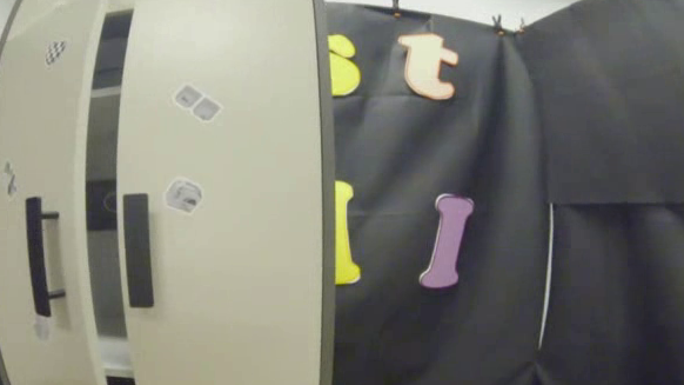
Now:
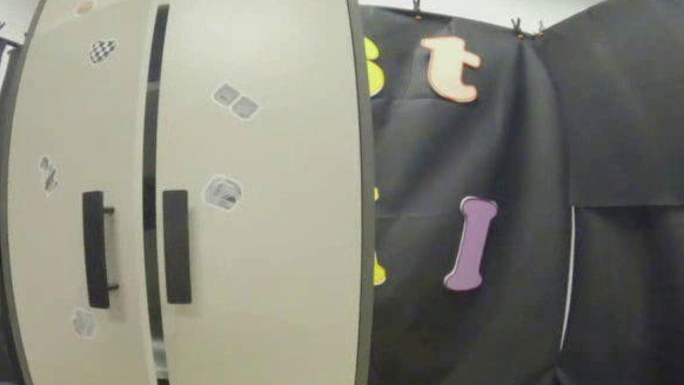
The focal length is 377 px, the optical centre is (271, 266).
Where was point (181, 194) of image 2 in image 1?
[142, 198]
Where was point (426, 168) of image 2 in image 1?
[400, 166]
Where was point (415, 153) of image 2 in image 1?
[390, 151]
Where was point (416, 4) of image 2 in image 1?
[395, 1]
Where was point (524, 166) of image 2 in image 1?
[502, 163]
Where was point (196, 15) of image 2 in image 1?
[161, 18]
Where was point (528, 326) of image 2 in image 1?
[505, 324]
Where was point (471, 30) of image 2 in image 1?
[451, 27]
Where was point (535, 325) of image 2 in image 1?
[513, 323]
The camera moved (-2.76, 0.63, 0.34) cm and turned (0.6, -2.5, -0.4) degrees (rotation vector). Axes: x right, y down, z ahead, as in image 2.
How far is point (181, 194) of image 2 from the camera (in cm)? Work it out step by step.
Same point in image 1: (142, 198)
Lens distortion: too large to triangulate
Depth ≈ 41.2 cm
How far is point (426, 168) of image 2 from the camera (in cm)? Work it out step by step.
Same point in image 1: (400, 166)
Lens distortion: too large to triangulate
Depth ≈ 95.3 cm
